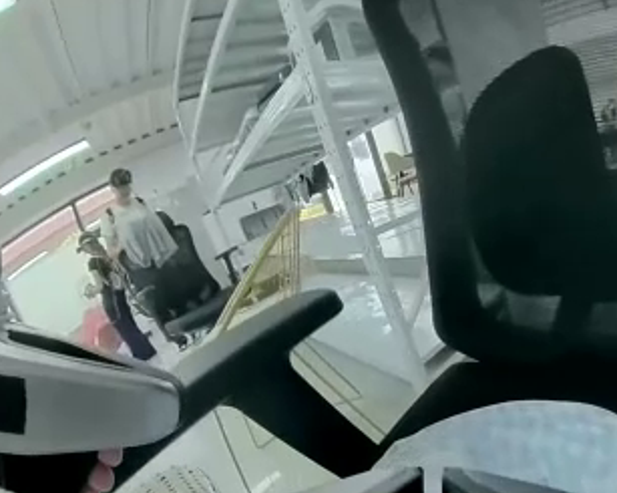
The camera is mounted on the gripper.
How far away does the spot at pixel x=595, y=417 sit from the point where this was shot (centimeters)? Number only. 15.4
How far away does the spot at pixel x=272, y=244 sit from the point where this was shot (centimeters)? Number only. 64.2
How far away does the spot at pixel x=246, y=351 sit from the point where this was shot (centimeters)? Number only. 23.3
